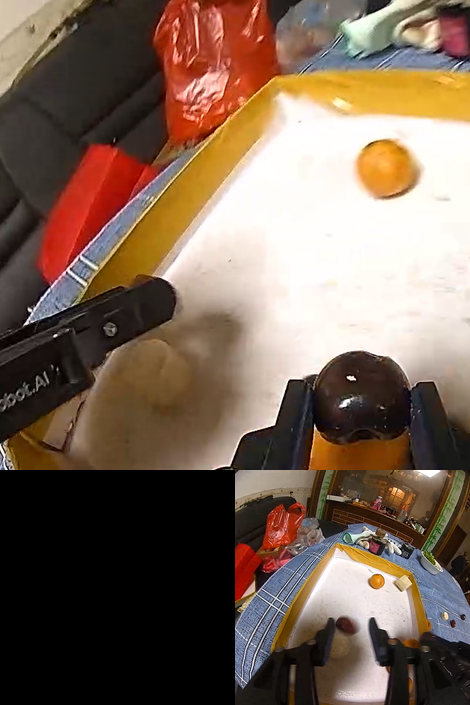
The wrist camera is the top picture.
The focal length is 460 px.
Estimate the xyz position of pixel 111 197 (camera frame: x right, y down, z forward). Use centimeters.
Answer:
(-23.3, -7.0, 82.8)

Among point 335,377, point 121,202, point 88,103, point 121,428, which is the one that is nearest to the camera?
point 335,377

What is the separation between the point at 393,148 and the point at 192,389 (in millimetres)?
173

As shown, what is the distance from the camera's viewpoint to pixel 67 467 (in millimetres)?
239

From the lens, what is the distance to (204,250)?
1.008ft

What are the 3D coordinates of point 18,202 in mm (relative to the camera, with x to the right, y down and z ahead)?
(-539, -86, 1032)

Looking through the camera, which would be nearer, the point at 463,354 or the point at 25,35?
the point at 463,354

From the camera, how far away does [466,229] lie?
0.215m

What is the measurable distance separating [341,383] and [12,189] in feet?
3.577

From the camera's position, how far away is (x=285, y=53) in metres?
0.981

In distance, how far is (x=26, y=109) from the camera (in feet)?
3.453

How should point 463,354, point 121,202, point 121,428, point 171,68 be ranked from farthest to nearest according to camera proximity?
point 171,68
point 121,202
point 121,428
point 463,354

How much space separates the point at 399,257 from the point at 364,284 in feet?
0.077

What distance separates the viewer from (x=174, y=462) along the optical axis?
0.686 ft

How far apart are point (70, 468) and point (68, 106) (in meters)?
1.022

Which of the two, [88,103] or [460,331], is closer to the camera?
[460,331]

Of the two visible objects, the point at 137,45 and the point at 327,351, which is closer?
the point at 327,351

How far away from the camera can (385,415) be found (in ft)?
0.340

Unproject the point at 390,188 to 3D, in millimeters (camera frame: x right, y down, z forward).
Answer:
(87, -27, 247)

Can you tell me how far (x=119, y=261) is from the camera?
28.9cm

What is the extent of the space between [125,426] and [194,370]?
2.14 inches

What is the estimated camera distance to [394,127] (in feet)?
0.981

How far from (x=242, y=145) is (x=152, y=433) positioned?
21.4cm
